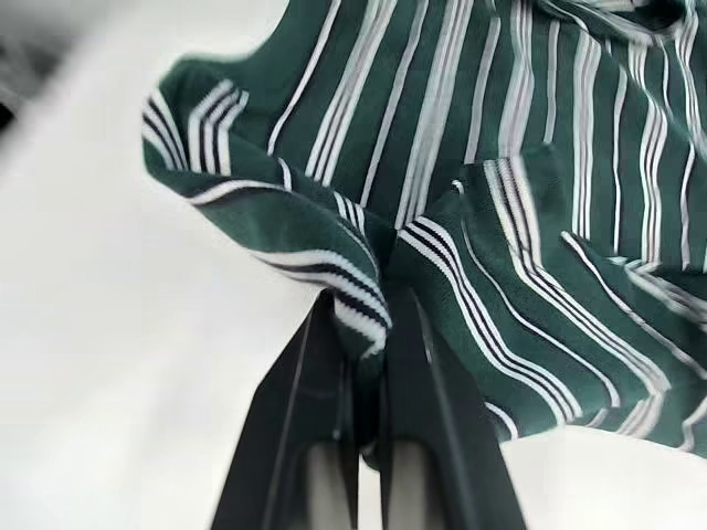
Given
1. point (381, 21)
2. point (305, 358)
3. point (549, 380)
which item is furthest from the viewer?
point (381, 21)

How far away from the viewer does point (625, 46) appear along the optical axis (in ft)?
0.669

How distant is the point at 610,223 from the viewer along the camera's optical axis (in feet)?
0.554

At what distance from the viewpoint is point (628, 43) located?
20.5 cm

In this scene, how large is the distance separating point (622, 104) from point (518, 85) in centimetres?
6.7

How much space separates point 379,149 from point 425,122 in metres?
0.030

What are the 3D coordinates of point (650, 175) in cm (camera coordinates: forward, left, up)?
(18.3, -16.2, 5.9)

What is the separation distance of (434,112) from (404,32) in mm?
46

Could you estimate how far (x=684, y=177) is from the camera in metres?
0.186

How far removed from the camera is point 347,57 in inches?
6.09

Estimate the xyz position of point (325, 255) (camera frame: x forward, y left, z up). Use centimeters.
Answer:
(6.9, 0.6, 0.6)

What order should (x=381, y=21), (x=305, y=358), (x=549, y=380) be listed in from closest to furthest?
(x=305, y=358) < (x=549, y=380) < (x=381, y=21)

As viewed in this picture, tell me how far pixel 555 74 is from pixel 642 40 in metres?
0.083

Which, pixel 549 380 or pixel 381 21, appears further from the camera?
pixel 381 21

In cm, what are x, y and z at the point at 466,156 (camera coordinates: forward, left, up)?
(15.3, -5.1, 5.8)

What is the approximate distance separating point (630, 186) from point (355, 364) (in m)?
0.199

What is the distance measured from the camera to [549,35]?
0.638 ft

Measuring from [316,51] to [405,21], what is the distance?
0.175ft

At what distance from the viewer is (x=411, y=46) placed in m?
0.165

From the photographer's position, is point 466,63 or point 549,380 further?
point 466,63

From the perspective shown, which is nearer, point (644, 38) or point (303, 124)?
point (303, 124)

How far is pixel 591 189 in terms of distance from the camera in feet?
0.551

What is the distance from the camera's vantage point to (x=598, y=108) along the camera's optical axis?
186 mm
